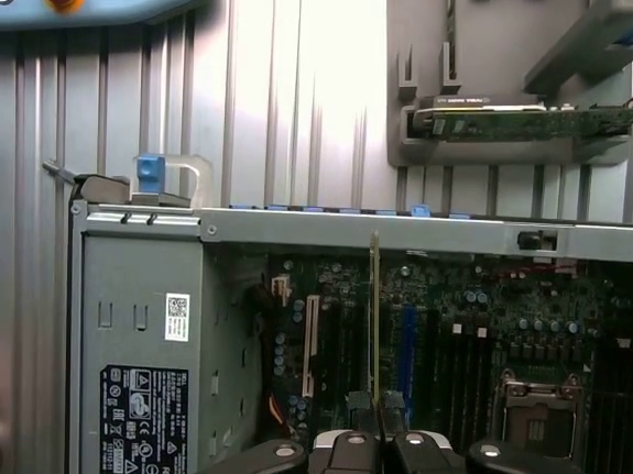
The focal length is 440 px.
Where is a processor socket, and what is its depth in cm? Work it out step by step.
Pixel: (539, 417)
Edge pixels: (494, 411), (582, 418)
Span in pixels = √((582 − 494)² + (418 − 411)²) = 88 px
Physical span ≈ 7.4 cm
Depth = focal length × physical span ÷ span in pixels = 440 × 7.4 ÷ 88 = 37.0 cm
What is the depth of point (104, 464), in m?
0.239
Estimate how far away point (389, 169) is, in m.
0.383
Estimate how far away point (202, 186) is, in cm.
25.8
